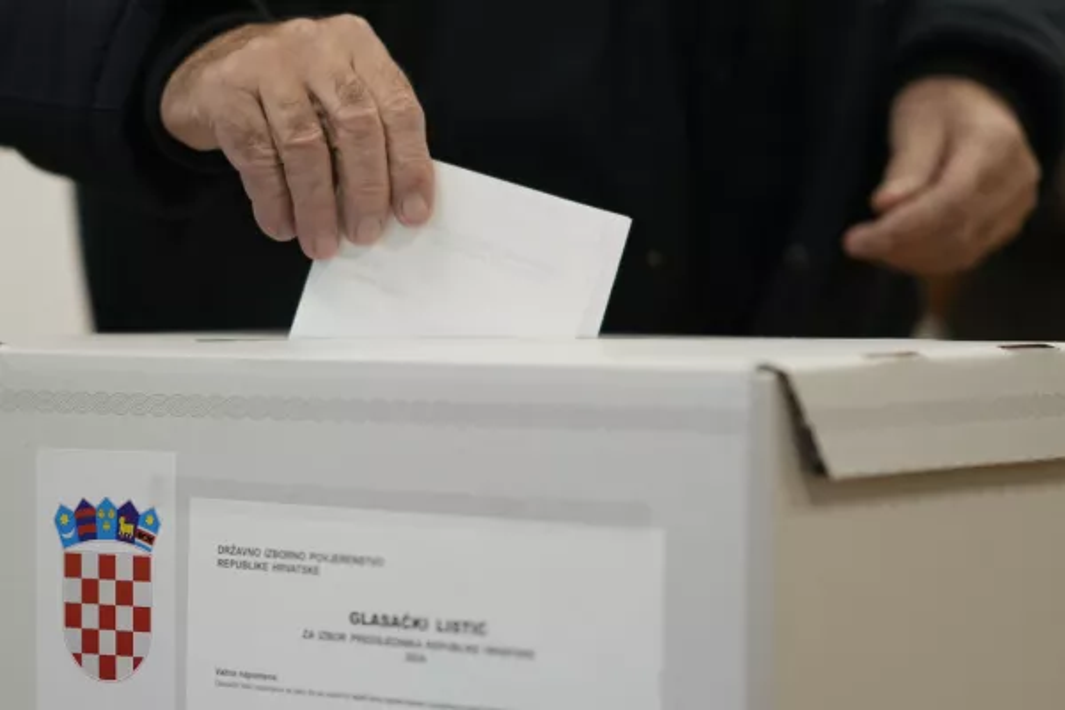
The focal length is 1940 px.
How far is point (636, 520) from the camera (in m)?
0.69
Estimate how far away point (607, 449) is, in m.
0.70
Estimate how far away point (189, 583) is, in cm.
75.3
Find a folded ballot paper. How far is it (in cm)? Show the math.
Pixel: (473, 270)
Edges: (302, 299), (622, 245)
Apparent span = √((622 − 302)² + (299 − 245)²) = 325 px
Real span ≈ 14.5 cm
Depth = focal length × real span ÷ apparent span = 1940 × 14.5 ÷ 325 = 86.6 cm
